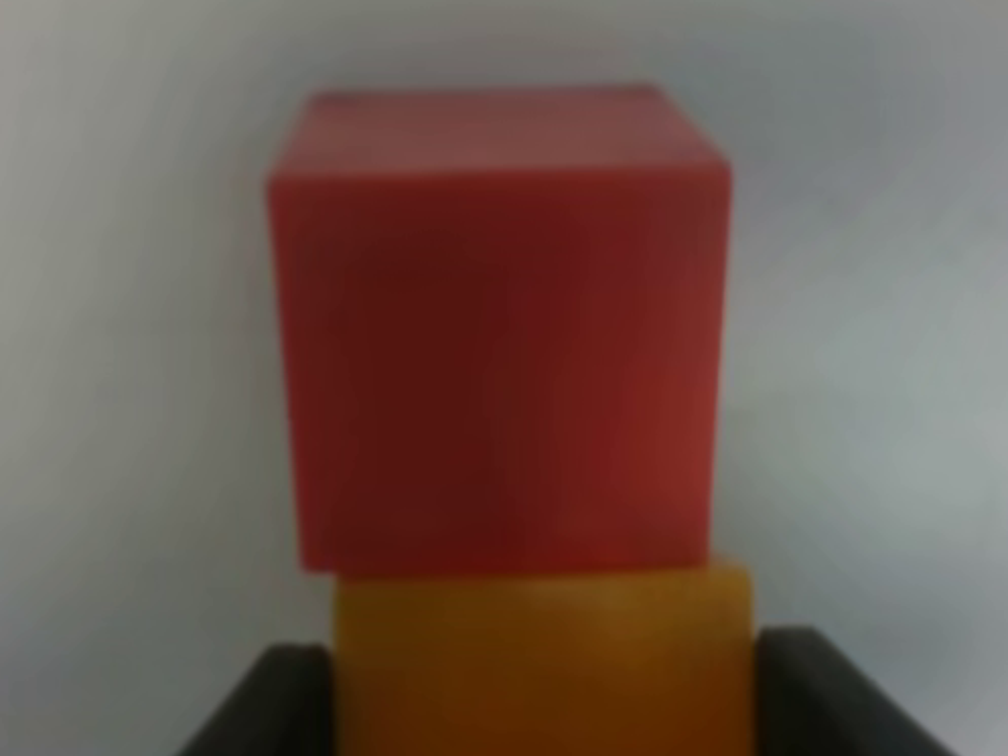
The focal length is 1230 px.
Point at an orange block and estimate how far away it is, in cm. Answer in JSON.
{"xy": [538, 726], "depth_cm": 11.6}
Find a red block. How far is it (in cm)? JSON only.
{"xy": [501, 256], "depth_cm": 10.5}
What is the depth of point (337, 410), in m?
0.110
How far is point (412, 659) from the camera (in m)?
0.116
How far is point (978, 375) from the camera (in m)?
0.161
